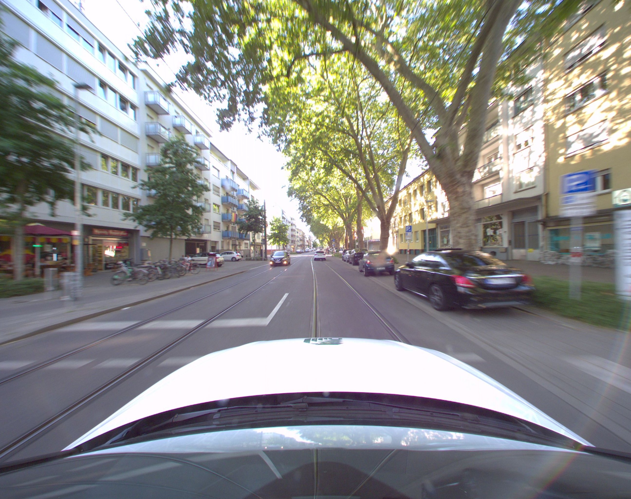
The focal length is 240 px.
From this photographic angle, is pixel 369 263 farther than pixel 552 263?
No

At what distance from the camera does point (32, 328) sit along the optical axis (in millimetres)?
4858

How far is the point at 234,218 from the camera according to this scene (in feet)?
124

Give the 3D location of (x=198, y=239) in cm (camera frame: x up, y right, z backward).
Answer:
(108, -1554, -3012)

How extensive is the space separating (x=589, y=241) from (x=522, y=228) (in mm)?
5606

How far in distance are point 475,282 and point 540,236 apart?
57.5 ft

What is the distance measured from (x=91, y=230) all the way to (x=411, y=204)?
41555 millimetres

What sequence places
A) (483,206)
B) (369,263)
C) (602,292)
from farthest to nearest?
(483,206) → (369,263) → (602,292)

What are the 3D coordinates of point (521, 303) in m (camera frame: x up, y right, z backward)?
(-1.12, 4.15, -4.87)

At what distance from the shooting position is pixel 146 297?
7990 millimetres

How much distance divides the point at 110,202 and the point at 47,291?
1111 cm

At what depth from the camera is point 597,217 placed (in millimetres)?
14577

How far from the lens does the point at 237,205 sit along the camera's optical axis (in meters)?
40.9

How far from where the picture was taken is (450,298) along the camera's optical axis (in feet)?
16.8

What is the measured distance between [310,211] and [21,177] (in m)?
36.3

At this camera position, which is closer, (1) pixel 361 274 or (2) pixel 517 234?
(1) pixel 361 274

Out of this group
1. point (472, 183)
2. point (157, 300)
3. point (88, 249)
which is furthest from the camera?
point (88, 249)

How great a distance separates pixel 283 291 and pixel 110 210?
58.6 ft

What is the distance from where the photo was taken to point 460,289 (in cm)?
498

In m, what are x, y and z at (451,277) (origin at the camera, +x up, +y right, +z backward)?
(-0.64, 2.91, -5.22)

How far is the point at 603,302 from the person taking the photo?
14.6 ft

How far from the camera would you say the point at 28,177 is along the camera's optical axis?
9.62 metres

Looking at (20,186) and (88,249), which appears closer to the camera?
(20,186)
